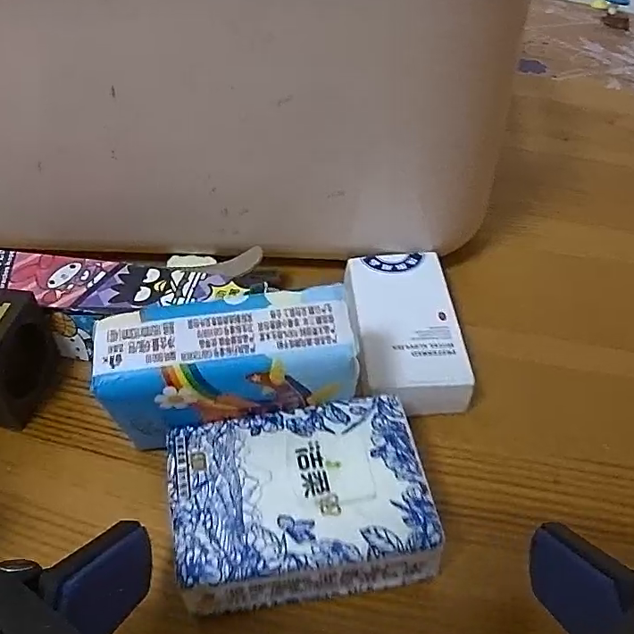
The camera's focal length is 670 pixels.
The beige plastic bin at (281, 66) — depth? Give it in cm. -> about 17.4 cm
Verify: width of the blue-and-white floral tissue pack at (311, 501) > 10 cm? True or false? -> false
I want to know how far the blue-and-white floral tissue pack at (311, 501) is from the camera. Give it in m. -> about 0.158 m
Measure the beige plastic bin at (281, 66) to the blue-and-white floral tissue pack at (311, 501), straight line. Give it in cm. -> about 11.9 cm
